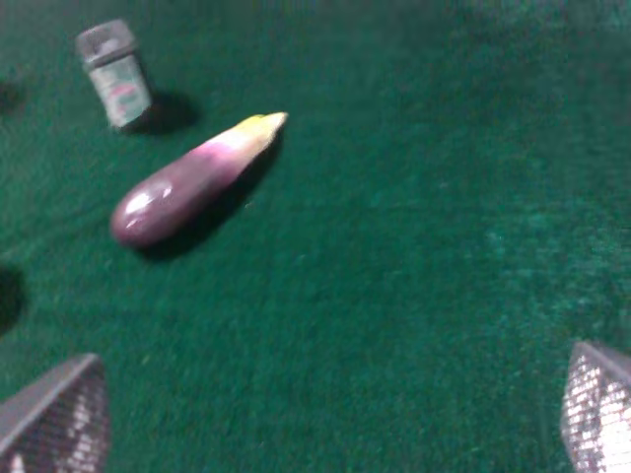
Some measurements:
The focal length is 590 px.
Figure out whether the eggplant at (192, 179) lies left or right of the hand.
left
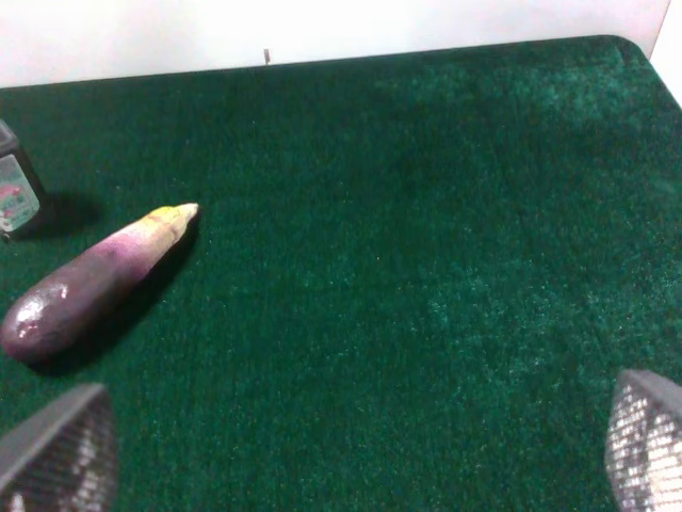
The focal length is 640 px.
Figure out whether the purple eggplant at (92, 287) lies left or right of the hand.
left
